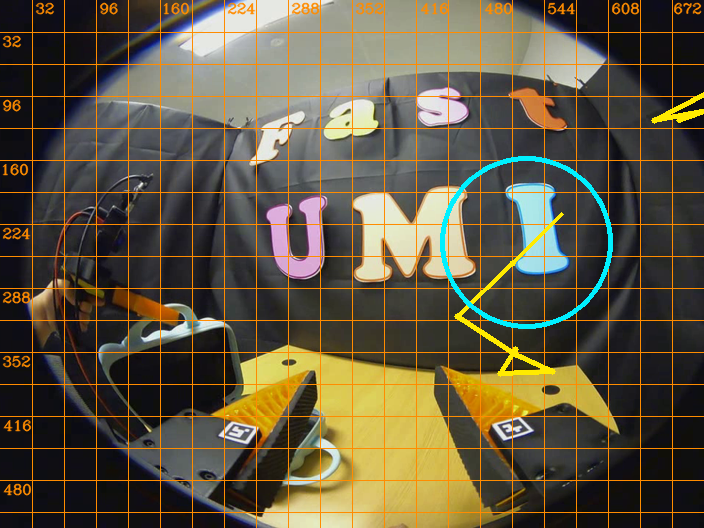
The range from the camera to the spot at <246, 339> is 0.86 m.
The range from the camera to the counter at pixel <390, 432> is 0.37 m.
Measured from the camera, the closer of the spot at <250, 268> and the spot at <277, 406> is the spot at <277, 406>.
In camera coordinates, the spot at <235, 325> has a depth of 0.87 m.
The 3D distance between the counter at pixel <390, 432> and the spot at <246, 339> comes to 0.71 m.
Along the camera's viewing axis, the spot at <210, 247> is 0.95 m out.
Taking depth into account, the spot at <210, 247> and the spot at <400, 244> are 0.85 m apart.
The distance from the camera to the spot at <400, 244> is 0.67 m.
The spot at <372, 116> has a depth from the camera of 0.75 m.
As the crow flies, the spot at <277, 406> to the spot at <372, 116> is 0.98 m.
